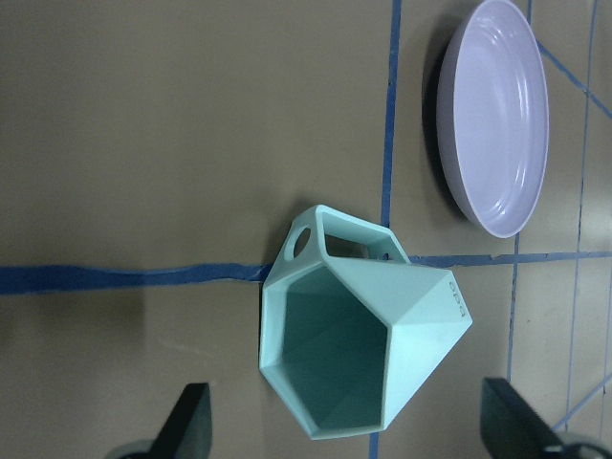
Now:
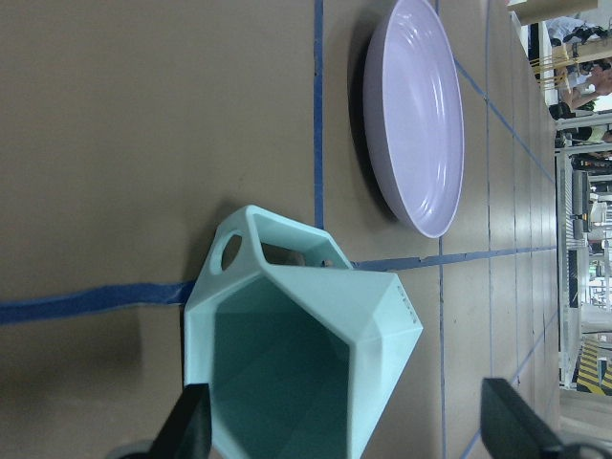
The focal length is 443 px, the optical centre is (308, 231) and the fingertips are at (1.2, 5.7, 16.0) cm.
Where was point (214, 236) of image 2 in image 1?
[290, 228]
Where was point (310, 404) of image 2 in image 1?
[361, 375]
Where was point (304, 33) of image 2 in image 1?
[380, 46]
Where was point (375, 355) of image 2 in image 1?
[412, 339]
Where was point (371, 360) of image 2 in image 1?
[408, 344]
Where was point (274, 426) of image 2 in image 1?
[331, 389]
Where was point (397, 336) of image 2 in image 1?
[439, 326]
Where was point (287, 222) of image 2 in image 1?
[352, 219]
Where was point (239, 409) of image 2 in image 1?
[303, 371]
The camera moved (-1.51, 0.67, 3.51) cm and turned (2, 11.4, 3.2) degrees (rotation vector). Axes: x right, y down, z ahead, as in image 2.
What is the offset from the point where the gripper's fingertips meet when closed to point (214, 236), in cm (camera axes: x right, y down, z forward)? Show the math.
Same point in image 1: (290, 228)
Lens distortion: small
With the camera's turn undone = (290, 228) rotated by (-2, -11.4, -3.2) degrees = (200, 247)
Parallax in x = 200 - 214 = -14 px
Pixels from centre = 200 - 308 = -108 px
Depth = (focal length * move right - pixels from centre * move ahead) / parallax = (443 * (-1.51) - (-108) * 3.51) / (-14) = (-668.93 - (-379.08)) / (-14) = -289.85 / (-14) = 20.7 cm
Right of the camera = (x - centre x) * depth / focal length = (214 - 308) * 20.7 / 443 = -4.4 cm
Down from the camera = (y - centre y) * depth / focal length = (236 - 231) * 20.7 / 443 = 0.2 cm
Offset = (right, down, depth) - fingertips = (-4.4, 0.2, 20.7) - (1.2, 5.7, 16.0) = (-5.6, -5.5, 4.7) cm
Would closing now pinch that exact spot? no
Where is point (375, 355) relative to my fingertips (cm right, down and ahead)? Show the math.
Same point in image 1: (412, 339)
Lens distortion: small
With the camera's turn undone = (412, 339) rotated by (-2, -11.4, -3.2) degrees = (329, 349)
Parallax in x = 329 - 375 = -46 px
Pixels from centre = 329 - 308 = 21 px
Depth = (focal length * move right - pixels from centre * move ahead) / parallax = (443 * (-1.51) - 21 * 3.51) / (-46) = (-668.93 - 73.71) / (-46) = -742.64 / (-46) = 16.1 cm
Right of the camera = (x - centre x) * depth / focal length = (375 - 308) * 16.1 / 443 = 2.4 cm
Down from the camera = (y - centre y) * depth / focal length = (355 - 231) * 16.1 / 443 = 4.5 cm
Offset = (right, down, depth) - fingertips = (2.4, 4.5, 16.1) - (1.2, 5.7, 16.0) = (1.2, -1.2, 0.1) cm
Would closing now pinch that exact spot? maybe
